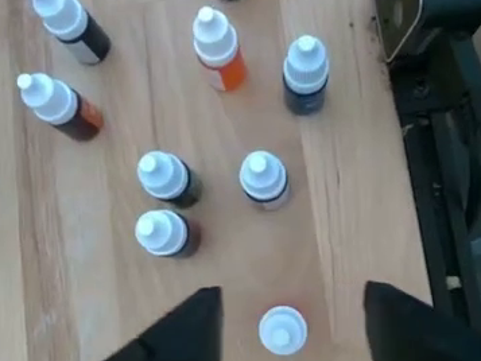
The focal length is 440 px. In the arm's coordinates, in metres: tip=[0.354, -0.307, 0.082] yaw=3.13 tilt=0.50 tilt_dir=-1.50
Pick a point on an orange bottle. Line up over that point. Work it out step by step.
Orange bottle: at (214, 45)
Where the gripper would land: (283, 292)
Offset right in the image ≈ -0.026 m
Offset up in the image ≈ 0.096 m
Image right, in the arm's axes = (cos(yaw), sin(yaw)) = (cos(3.13), sin(3.13)) = (-1.000, 0.012)
Image up, in the arm's axes = (-sin(yaw), cos(yaw)) = (-0.012, -1.000)
Move = offset right × image right + offset up × image up = -0.026 × (-1.000, 0.012) + 0.096 × (-0.012, -1.000) = (0.025, -0.096) m
Target = tip + move = (0.354, -0.307) + (0.025, -0.096) = (0.379, -0.403) m
Length of the move = √(0.025² + (-0.096)²) = 0.099 m
Lined up before moving (within 0.02 m)? 0.099 ≥ 0.02, so no
